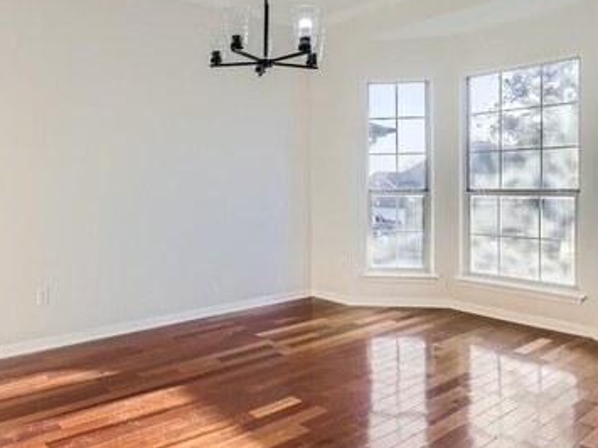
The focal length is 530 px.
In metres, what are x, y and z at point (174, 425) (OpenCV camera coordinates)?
(-0.66, 1.04, 2.76)

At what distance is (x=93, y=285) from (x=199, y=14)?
2544mm

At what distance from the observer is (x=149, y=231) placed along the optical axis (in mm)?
4300

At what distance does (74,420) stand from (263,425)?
3.26ft

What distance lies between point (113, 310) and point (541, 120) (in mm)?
3960

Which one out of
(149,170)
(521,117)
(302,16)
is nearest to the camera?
(302,16)

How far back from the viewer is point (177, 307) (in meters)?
4.57

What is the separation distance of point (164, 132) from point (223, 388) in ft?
7.17

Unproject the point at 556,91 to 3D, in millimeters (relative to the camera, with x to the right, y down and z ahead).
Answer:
(2110, -1128, 4785)

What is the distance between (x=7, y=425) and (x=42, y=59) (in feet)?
8.08

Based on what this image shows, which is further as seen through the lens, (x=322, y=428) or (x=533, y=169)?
(x=533, y=169)

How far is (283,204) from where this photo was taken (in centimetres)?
541

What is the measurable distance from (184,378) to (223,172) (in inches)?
80.7

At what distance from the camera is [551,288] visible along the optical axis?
4.90 meters

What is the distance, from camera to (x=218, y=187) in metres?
4.80

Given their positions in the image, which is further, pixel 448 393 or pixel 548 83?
pixel 548 83

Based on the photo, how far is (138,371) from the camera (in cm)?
344

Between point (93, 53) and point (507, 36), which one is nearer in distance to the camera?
point (93, 53)

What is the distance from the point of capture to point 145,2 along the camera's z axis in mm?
4128

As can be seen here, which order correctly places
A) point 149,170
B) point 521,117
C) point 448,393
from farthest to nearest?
point 521,117 > point 149,170 > point 448,393

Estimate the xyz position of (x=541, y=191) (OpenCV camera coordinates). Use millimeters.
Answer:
(2022, -305, 4942)

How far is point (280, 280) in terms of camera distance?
17.9 ft

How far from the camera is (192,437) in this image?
8.70ft
